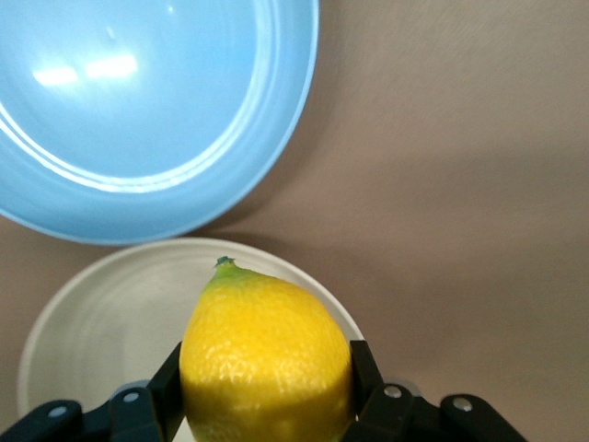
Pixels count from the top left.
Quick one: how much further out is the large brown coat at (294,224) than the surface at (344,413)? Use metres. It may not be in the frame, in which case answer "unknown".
unknown
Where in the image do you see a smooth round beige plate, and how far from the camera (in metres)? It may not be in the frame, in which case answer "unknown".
(102,322), 0.195 metres
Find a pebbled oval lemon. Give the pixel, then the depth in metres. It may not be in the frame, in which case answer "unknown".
(264,354), 0.118 metres
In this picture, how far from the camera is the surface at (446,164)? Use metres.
0.174
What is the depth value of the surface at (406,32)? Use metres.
0.163
